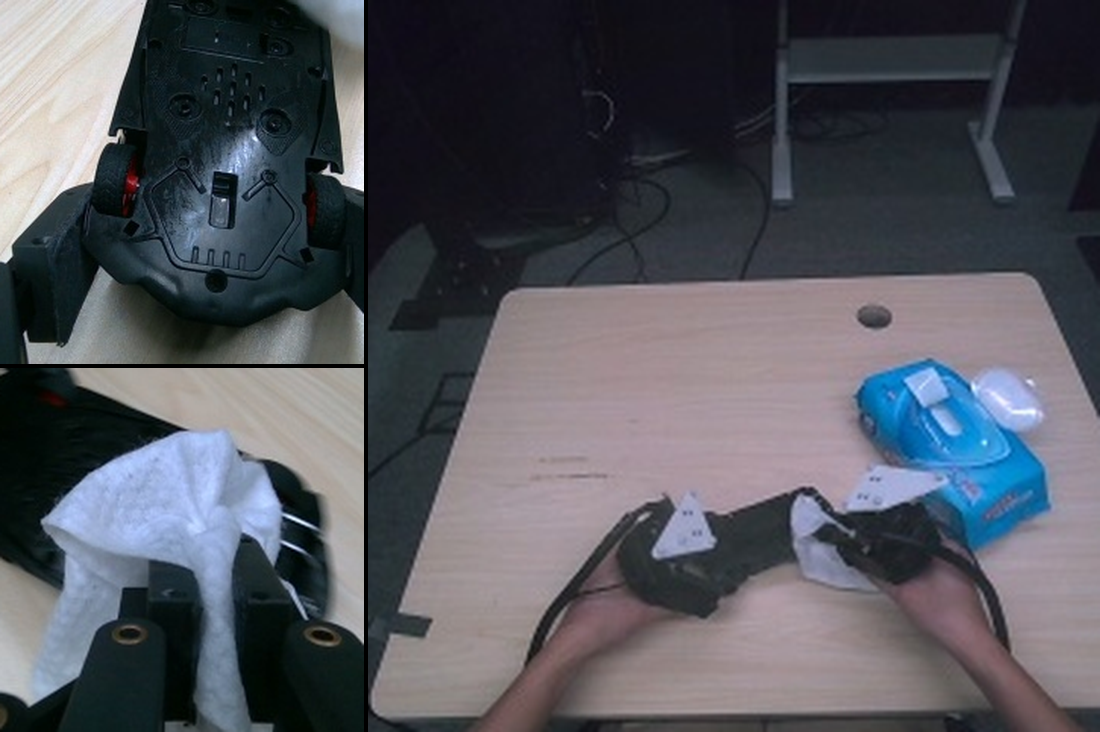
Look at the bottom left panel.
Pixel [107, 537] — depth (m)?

0.087 m.

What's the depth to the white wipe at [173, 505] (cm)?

8.8 cm.

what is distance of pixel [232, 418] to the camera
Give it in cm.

21.1 cm.

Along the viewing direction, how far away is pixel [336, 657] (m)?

0.065 m.

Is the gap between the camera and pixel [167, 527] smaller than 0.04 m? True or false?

False.

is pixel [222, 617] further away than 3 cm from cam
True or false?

True.

